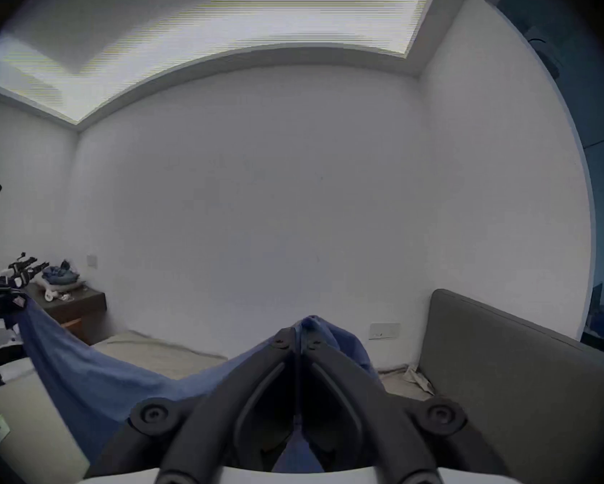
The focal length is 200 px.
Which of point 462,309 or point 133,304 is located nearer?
point 462,309

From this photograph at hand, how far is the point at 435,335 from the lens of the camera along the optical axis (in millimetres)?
823

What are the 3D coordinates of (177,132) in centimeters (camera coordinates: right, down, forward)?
(-79.7, -71.4, 104.2)

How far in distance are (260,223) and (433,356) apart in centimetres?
112.6

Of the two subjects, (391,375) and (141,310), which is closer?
(391,375)

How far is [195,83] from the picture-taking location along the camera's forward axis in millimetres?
1030

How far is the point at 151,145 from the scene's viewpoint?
3.460 ft

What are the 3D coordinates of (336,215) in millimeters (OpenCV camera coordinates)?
(171, -130, 996)

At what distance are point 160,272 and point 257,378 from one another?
131.9 cm

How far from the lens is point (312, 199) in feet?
3.290

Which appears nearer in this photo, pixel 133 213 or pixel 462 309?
pixel 462 309

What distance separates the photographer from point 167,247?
1.054 meters

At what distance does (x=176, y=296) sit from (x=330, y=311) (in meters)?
0.904

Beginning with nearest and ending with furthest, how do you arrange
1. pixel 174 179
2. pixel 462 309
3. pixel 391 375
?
pixel 462 309 → pixel 391 375 → pixel 174 179

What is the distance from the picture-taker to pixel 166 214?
41.42 inches

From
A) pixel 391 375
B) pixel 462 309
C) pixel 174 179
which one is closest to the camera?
pixel 462 309

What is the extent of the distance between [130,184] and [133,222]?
0.910 ft

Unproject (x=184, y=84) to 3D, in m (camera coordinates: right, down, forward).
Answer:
(-0.841, -1.148, 1.034)

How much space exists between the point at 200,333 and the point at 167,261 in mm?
474

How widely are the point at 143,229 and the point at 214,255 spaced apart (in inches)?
22.69

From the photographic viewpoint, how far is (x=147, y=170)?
1058mm

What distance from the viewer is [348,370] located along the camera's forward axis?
0.067 meters

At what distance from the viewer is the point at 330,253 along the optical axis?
1.001m
